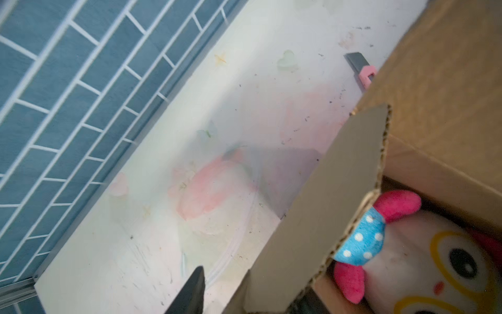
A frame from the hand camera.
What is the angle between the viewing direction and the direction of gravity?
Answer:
About 18 degrees
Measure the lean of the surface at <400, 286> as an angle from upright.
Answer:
About 68 degrees
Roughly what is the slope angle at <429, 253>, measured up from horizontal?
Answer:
About 28 degrees
